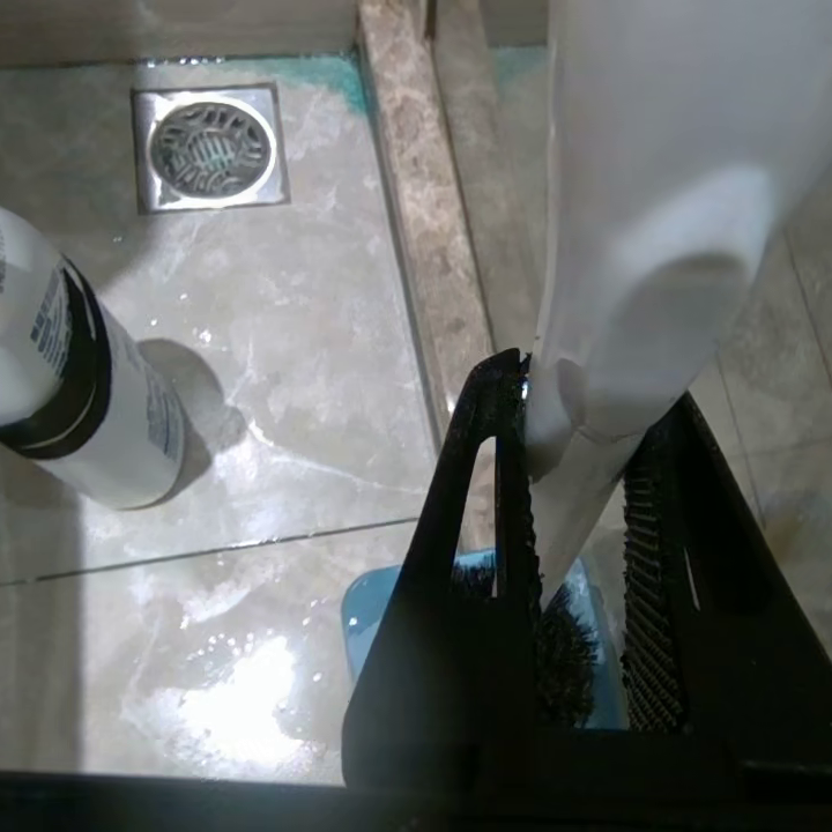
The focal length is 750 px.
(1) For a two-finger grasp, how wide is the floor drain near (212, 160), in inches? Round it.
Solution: Measured across, the floor drain near (212, 160) comes to 4in.
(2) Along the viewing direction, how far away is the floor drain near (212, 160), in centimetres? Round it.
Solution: The floor drain near (212, 160) has a depth from the camera of 53cm.
